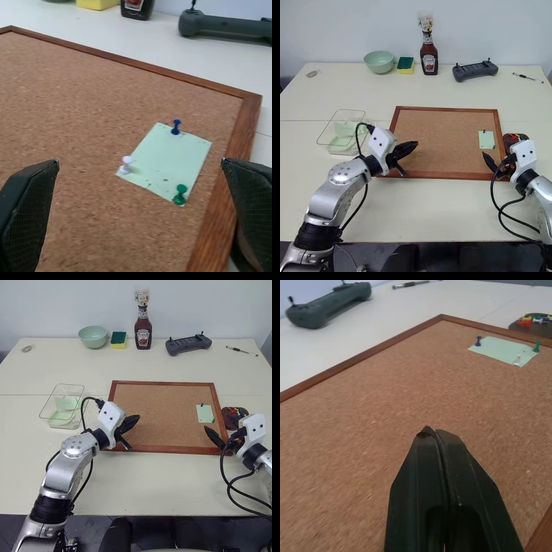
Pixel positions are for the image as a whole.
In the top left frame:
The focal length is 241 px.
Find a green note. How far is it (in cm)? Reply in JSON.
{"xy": [166, 163], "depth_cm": 17.8}
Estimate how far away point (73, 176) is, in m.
0.16
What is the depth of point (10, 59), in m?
0.30
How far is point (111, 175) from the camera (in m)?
0.17
